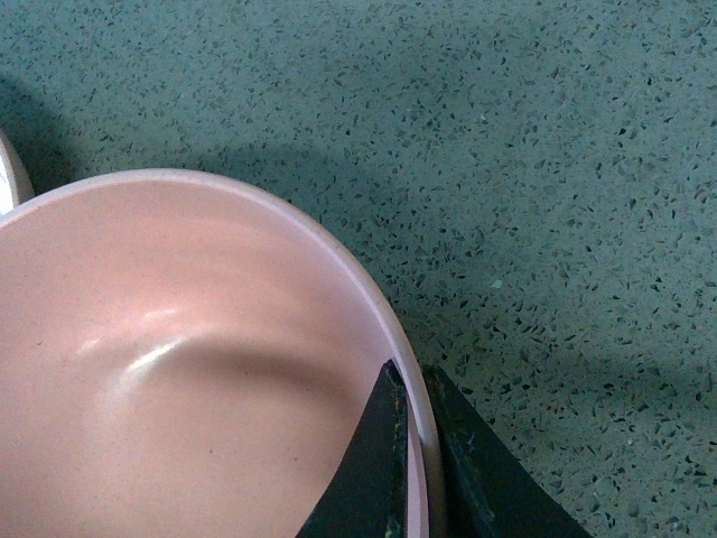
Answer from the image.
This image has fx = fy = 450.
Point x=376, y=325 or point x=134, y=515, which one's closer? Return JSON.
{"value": "point x=376, y=325"}
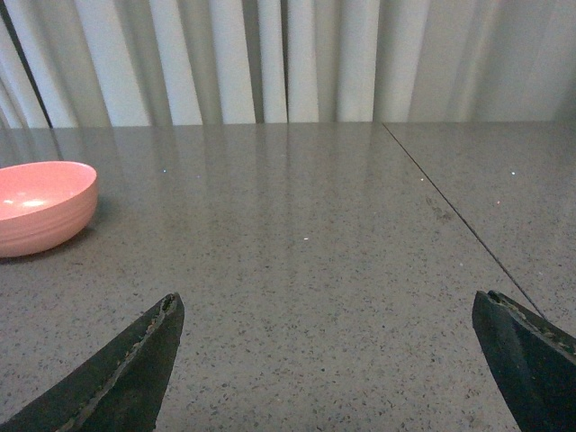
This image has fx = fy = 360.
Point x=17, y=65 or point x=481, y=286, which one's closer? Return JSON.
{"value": "point x=481, y=286"}
